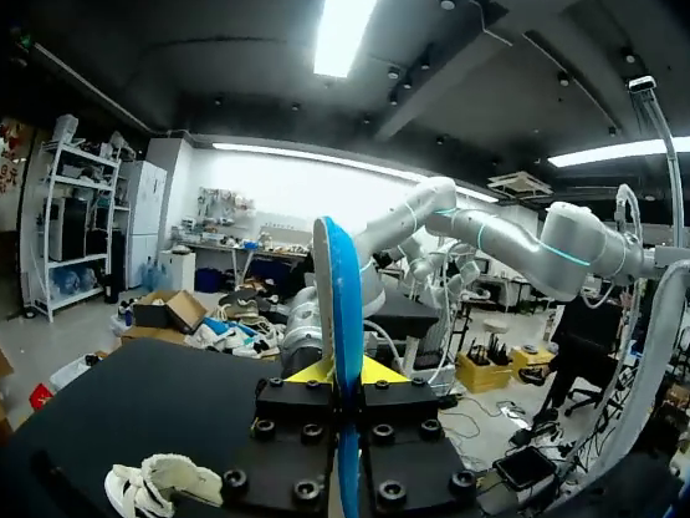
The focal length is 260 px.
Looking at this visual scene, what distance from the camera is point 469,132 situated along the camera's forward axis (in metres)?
3.851

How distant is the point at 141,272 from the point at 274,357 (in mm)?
3382

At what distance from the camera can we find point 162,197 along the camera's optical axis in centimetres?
355.8

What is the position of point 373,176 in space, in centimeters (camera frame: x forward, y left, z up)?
(487.2, -54.6, 159.4)

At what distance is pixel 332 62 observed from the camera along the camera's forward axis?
1.781 metres

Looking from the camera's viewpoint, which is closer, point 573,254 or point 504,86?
point 573,254

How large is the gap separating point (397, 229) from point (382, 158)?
14.207 ft

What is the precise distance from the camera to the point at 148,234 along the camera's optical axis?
326.8 cm

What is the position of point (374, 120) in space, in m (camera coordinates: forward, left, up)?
(4.091, -0.508, 2.405)

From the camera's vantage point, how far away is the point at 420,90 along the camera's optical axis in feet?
8.337

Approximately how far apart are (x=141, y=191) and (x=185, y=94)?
185.3 cm

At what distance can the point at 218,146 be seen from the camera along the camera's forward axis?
166.07 inches

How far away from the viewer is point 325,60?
5.744 ft

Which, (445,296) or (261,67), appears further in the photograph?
(261,67)

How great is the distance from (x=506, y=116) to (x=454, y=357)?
136.55 inches

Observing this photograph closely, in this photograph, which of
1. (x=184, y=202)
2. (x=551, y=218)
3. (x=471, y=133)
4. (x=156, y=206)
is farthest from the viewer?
(x=184, y=202)

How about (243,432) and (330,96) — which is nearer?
(243,432)

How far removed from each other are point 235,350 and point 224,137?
413.2 cm

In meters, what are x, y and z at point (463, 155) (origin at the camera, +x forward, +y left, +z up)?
(4.723, -2.418, 2.145)

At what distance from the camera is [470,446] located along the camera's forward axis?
3.849ft

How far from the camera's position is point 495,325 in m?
2.490

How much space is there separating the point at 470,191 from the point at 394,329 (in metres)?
4.886

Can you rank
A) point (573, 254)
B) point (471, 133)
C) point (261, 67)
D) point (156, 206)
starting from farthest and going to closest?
point (471, 133)
point (156, 206)
point (261, 67)
point (573, 254)
